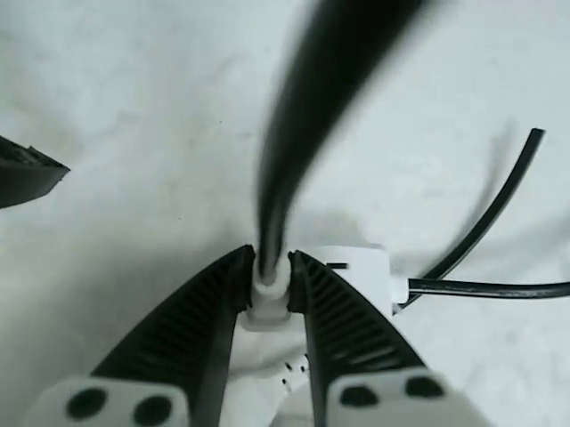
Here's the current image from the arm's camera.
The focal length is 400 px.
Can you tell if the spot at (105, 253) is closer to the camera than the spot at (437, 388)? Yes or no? No.
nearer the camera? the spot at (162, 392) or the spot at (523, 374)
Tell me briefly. Closer: the spot at (162, 392)
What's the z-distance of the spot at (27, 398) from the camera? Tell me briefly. 13.3 cm from the camera.
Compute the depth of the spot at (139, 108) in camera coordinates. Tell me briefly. Roughly 16.1 cm from the viewpoint.
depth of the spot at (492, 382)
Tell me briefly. 14.7 cm from the camera.
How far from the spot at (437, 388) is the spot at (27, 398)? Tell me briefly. ~13.0 cm
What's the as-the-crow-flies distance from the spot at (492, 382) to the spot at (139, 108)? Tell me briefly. Best guess: 16.9 cm.
